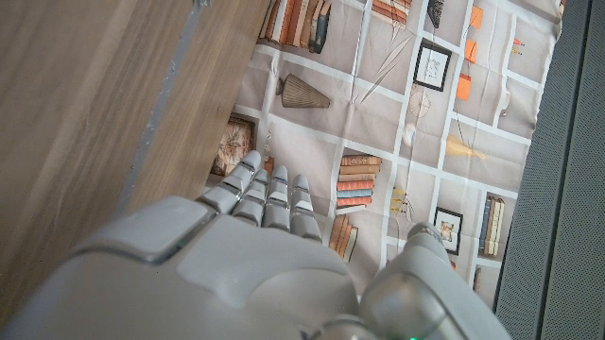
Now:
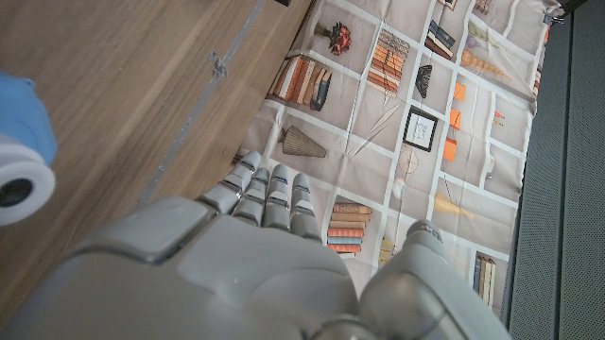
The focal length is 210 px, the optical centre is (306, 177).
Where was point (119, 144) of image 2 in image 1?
[89, 94]
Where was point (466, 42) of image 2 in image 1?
out of view
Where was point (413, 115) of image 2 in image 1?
[424, 50]
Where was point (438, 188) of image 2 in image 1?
[450, 131]
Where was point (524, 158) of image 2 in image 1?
[541, 90]
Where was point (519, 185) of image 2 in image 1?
[534, 121]
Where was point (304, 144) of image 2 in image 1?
[306, 95]
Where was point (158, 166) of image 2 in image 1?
[146, 125]
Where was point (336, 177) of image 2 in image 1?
[342, 128]
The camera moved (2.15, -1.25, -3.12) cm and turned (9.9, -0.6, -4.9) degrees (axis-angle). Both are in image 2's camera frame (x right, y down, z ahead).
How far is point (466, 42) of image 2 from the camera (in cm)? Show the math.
In image 1: out of view, so can't triangulate
Depth by eye ~ 70.0 cm
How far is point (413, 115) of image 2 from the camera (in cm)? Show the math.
In image 1: (424, 50)
Lens distortion: small, but non-square pixels can throw off triangulation
Depth by eye ~ 63.0 cm
